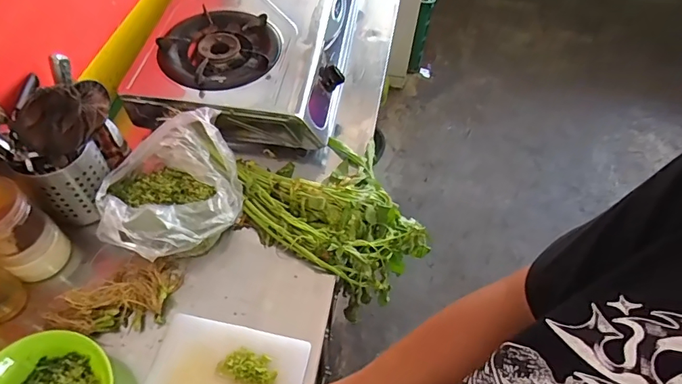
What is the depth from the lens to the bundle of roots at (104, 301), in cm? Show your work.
Edges: (54, 299), (181, 285)
True size parallel to the image plane ≈ 18.5 cm
Size in the image = √((181 − 54)² + (299 − 285)²) = 128 px
Focal length ≈ 460 px
Depth = focal length × true size / size in the image = 460 × 18.5 / 128 = 66.5 cm
